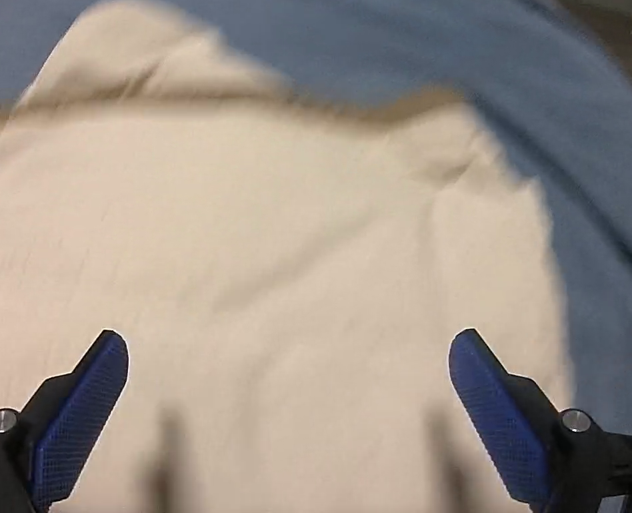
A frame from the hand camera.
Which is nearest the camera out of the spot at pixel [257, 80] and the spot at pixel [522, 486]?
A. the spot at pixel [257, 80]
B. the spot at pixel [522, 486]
B
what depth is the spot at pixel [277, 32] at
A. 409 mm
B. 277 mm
A
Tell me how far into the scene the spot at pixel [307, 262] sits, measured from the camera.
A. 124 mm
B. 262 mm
B
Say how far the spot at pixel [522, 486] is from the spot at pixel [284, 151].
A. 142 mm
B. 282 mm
B
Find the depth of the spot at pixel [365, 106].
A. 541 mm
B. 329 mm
B
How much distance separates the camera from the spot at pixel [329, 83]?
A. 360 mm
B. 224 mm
A
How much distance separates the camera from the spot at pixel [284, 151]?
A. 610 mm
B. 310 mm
B
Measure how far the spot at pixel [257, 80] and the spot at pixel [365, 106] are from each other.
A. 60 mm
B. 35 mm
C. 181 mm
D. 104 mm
D
